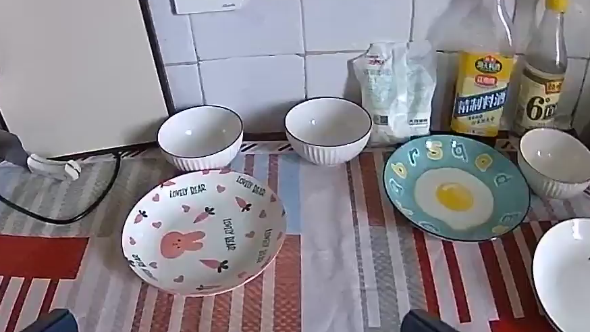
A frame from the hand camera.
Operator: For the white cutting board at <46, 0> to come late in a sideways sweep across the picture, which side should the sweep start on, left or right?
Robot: Right.
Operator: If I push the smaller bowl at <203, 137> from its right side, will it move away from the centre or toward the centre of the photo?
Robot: Away from the centre.
